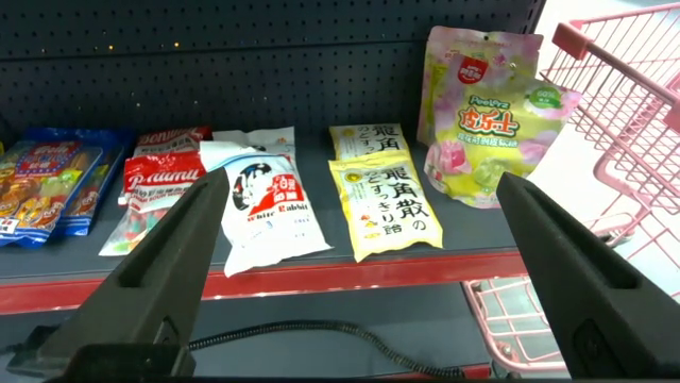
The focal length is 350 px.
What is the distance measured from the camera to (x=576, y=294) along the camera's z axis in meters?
0.087

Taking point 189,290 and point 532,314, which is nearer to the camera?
point 189,290

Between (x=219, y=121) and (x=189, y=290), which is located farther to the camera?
(x=219, y=121)

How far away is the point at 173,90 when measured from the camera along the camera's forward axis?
0.575 metres

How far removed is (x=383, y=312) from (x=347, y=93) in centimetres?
49.6

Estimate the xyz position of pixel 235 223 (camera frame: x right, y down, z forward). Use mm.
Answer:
(-139, 34, 465)

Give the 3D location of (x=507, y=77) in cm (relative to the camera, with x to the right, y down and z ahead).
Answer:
(22.3, -16.2, 46.5)

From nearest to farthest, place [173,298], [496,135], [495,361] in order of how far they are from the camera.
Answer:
[173,298] → [496,135] → [495,361]

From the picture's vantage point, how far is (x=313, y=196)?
1.762 ft

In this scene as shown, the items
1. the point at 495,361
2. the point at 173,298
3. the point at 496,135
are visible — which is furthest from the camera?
the point at 495,361

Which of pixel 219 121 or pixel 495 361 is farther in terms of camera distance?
pixel 495 361

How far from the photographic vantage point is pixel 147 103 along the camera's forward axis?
0.585 meters

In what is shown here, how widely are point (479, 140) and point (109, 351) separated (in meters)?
0.488

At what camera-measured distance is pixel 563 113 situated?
1.388ft

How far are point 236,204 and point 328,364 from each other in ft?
1.458

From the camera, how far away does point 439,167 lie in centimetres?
53.7

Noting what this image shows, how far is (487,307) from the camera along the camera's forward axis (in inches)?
32.41

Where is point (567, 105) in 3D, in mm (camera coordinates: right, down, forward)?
(278, -113, 425)

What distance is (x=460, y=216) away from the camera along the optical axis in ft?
1.722

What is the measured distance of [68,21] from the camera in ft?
1.618

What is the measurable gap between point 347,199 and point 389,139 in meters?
0.157

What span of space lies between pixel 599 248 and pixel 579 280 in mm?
12

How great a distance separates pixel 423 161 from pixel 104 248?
0.492 meters
